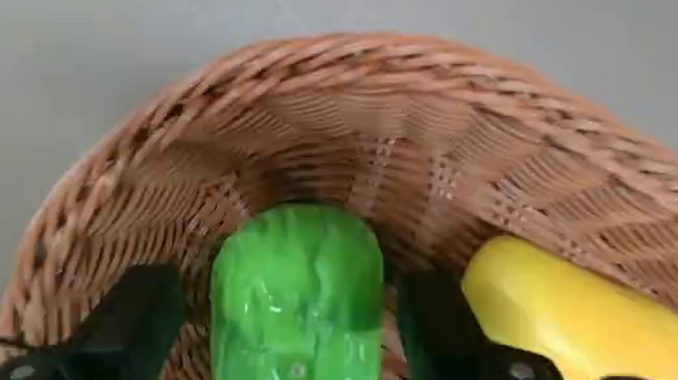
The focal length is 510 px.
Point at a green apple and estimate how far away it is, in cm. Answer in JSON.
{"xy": [297, 305], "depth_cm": 15.5}
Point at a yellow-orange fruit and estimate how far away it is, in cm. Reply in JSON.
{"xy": [583, 318], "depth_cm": 17.1}
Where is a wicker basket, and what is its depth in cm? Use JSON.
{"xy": [338, 116], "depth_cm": 19.2}
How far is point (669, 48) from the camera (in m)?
0.224
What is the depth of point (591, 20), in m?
0.224
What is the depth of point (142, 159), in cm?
16.6
